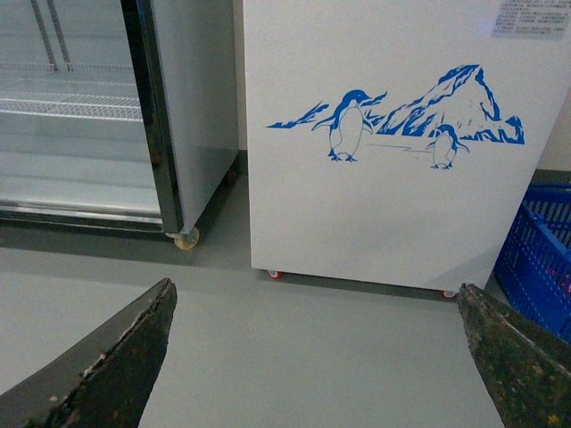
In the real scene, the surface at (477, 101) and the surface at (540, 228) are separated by 32.3 cm, point to point.
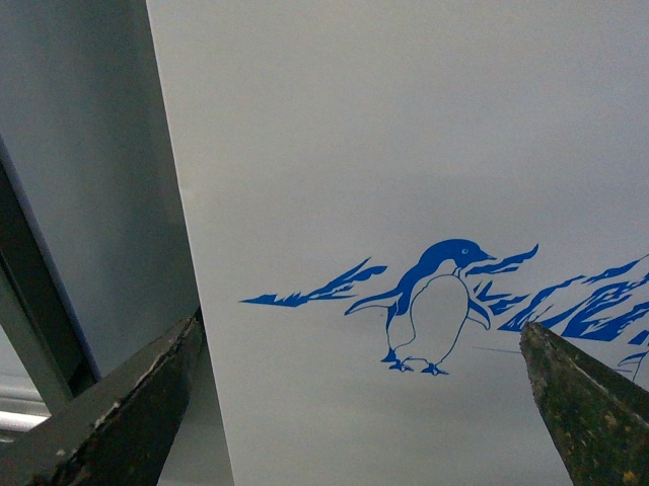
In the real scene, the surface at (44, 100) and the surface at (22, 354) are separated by 25.2 cm, point to point.
